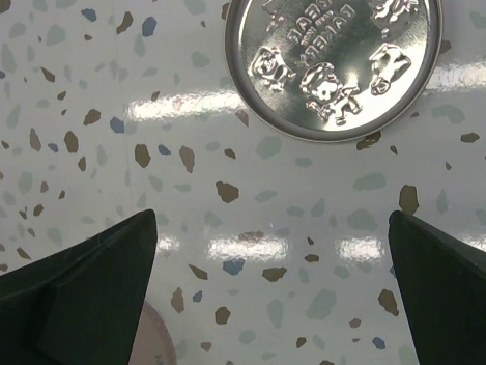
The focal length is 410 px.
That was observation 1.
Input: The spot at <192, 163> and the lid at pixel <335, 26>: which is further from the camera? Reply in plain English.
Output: My answer is the spot at <192, 163>.
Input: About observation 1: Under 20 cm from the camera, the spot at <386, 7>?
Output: No.
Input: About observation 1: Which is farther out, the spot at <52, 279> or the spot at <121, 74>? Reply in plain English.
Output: It would be the spot at <121, 74>.
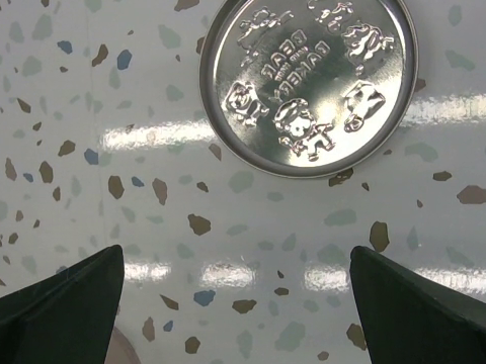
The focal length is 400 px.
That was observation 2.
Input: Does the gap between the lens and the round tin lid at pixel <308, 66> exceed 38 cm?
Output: No.
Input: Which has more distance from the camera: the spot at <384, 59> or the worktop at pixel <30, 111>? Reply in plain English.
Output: The worktop at pixel <30, 111>, it's more distant.
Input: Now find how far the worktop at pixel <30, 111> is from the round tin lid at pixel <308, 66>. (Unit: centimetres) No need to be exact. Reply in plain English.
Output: About 24 cm, straight-line.
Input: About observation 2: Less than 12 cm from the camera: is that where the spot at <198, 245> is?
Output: No.
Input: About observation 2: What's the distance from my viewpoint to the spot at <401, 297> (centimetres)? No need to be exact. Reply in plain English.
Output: It's 10 cm away.
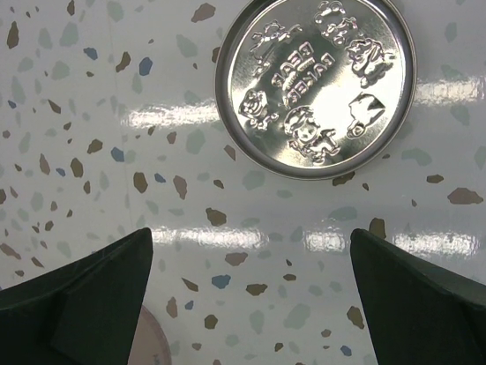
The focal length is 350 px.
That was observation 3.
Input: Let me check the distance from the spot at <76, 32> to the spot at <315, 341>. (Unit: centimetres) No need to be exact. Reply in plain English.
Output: My estimate is 34 cm.
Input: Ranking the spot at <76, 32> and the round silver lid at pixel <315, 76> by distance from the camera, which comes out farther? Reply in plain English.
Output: The spot at <76, 32> is deeper.
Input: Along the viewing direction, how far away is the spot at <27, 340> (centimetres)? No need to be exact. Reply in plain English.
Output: 7 cm from the camera.
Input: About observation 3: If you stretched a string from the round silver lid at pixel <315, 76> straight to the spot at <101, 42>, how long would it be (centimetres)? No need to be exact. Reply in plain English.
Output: They're about 19 cm apart.
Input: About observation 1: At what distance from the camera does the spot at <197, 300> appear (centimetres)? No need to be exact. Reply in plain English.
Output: That's 33 cm.
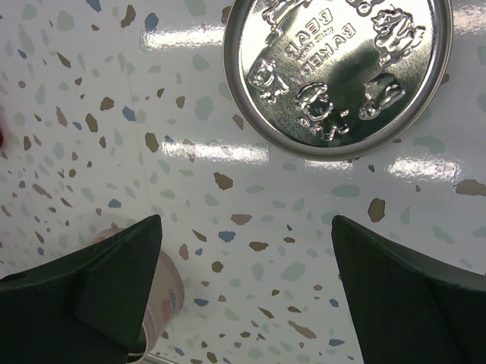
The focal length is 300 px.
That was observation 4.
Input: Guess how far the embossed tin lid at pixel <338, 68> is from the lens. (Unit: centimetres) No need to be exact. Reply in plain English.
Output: Maybe 20 cm.
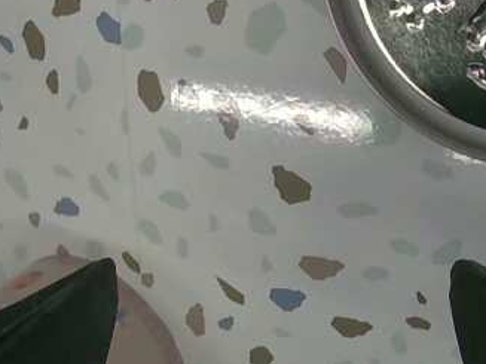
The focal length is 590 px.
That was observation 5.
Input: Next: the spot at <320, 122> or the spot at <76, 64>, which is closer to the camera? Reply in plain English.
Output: Pretty sure it's the spot at <320, 122>.
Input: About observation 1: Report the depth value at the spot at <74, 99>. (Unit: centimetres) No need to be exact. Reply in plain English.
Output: Its depth is about 35 cm.
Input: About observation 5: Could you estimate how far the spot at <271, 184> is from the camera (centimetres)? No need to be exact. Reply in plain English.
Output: About 25 cm.
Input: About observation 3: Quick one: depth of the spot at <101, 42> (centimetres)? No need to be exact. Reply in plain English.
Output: It's roughly 31 cm from the lens.
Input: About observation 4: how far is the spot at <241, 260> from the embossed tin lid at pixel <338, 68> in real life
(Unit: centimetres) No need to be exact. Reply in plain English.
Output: Around 19 cm, point to point.
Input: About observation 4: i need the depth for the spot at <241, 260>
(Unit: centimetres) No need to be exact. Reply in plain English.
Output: Depth: 29 cm.
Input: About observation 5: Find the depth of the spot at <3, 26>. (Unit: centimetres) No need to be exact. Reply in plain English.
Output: Close to 30 cm.
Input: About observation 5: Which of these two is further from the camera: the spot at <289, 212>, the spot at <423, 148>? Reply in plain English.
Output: That would be the spot at <289, 212>.
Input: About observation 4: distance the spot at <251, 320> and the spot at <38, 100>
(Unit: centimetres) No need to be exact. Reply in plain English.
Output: 32 cm or so.
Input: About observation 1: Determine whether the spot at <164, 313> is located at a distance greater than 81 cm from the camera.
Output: No.
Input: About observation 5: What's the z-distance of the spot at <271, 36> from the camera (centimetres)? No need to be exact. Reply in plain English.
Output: That's 23 cm.
